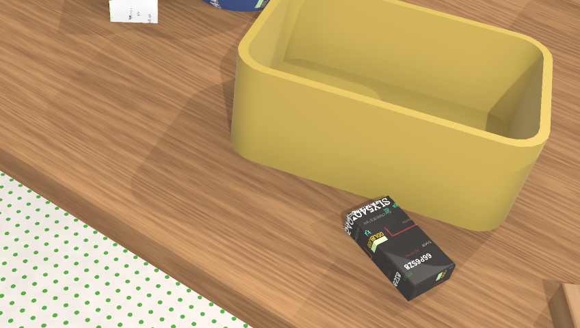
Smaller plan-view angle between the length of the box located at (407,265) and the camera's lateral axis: 56°
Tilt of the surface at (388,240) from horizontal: 0°
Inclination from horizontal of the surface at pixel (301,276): 0°
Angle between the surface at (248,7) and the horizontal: 67°
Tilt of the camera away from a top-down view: 47°
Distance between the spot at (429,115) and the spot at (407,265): 9 centimetres
